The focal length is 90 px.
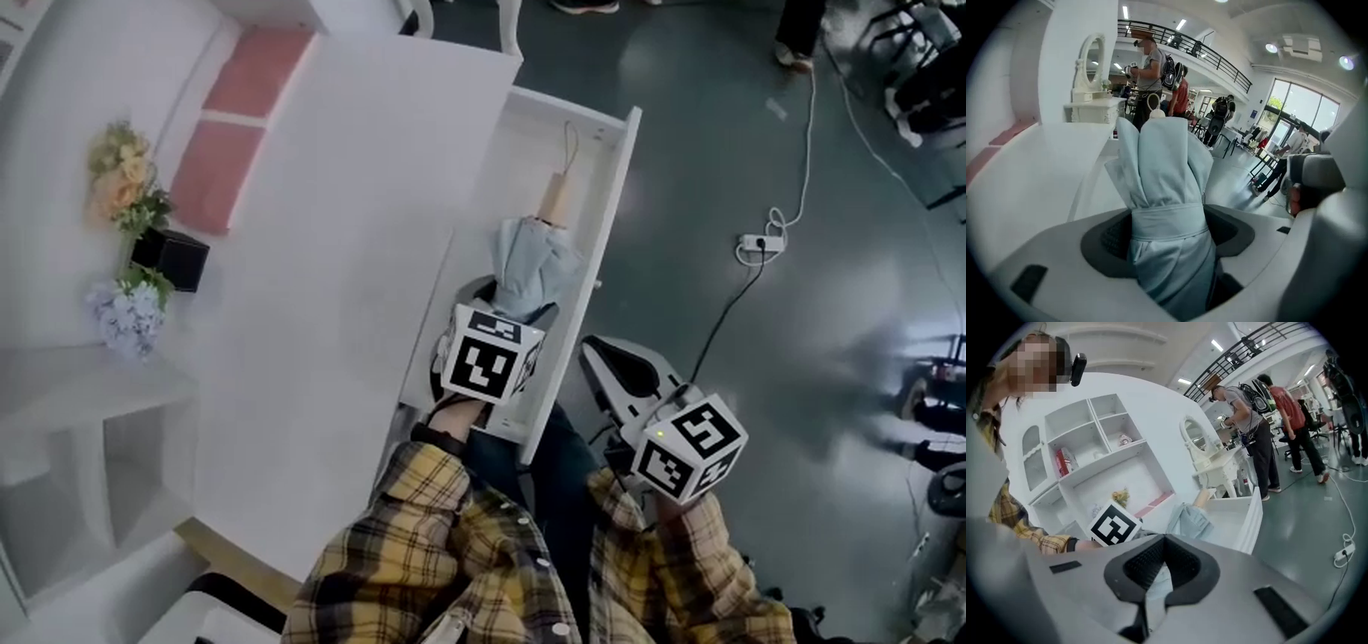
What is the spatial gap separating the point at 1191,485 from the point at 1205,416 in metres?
1.719

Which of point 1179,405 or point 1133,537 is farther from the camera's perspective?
point 1179,405

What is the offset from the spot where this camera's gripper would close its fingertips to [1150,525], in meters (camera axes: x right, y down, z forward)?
(-0.084, 0.165, 0.387)

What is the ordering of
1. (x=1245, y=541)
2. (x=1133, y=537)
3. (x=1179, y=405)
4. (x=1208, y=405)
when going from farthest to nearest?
(x=1208, y=405) → (x=1179, y=405) → (x=1245, y=541) → (x=1133, y=537)

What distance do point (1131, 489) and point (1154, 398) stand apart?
1.373 m

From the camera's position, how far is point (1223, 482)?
92.6 centimetres

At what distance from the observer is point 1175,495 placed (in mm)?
749

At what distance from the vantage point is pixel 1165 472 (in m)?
0.748

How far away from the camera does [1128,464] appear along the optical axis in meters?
0.841

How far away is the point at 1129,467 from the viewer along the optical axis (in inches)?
33.18

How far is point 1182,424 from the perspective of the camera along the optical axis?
1.221m

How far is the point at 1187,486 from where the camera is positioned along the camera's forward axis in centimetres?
114.4

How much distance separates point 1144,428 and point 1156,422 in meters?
0.209

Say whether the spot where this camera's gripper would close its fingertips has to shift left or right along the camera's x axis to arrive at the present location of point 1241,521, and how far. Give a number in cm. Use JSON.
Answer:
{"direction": "right", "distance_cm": 32.4}

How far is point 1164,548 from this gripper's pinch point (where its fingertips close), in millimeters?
22

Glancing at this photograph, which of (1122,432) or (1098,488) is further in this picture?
(1122,432)

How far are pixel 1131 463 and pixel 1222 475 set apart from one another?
92.1cm

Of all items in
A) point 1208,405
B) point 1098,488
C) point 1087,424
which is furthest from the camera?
point 1208,405

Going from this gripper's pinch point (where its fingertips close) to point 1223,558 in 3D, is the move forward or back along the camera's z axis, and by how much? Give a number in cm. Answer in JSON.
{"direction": "back", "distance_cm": 5.1}

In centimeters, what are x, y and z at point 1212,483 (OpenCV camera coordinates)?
(53.7, -3.4, 105.6)

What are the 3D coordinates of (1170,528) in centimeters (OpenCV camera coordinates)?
(0.9, 9.2, 19.3)

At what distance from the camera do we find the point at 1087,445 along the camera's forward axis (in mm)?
665

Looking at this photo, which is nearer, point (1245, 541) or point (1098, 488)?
point (1245, 541)

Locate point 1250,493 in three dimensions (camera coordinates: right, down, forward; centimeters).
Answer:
(160.1, 13.6, 146.4)

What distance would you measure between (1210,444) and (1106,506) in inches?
68.41

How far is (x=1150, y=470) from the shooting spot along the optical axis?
89.2cm

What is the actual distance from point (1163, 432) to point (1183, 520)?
3.840ft
